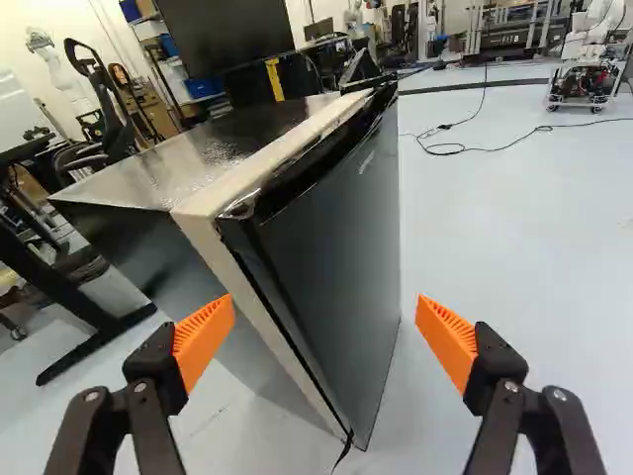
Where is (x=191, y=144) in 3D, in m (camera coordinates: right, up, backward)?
(-0.227, 0.173, -0.392)

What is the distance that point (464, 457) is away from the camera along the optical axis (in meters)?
0.596

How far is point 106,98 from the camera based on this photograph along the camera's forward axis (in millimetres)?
1226

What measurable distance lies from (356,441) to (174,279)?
0.606 metres

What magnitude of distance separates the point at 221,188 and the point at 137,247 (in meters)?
0.176

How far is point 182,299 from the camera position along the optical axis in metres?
0.372

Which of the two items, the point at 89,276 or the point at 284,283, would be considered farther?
the point at 89,276

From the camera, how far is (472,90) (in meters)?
3.327

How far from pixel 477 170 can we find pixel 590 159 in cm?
70.2

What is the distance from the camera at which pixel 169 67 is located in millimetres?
3675

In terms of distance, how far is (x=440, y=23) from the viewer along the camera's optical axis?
21.672 ft

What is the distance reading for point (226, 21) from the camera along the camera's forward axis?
3004mm

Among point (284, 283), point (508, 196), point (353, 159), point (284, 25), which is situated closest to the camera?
point (284, 283)

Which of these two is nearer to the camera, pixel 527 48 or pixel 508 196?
pixel 508 196

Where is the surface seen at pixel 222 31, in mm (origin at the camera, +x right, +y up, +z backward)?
(-1405, 2903, -3074)

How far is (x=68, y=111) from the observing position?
10.877ft

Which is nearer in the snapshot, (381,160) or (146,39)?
(381,160)

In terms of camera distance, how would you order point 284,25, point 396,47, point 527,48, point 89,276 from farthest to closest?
1. point 396,47
2. point 527,48
3. point 284,25
4. point 89,276

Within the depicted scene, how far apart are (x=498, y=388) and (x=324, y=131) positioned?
0.986 ft

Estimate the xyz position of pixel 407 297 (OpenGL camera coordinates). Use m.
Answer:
(0.340, -0.207, -0.990)

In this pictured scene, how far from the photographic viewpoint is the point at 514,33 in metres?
3.948

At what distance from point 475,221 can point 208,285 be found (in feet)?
4.537

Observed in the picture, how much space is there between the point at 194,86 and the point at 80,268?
4.076 meters
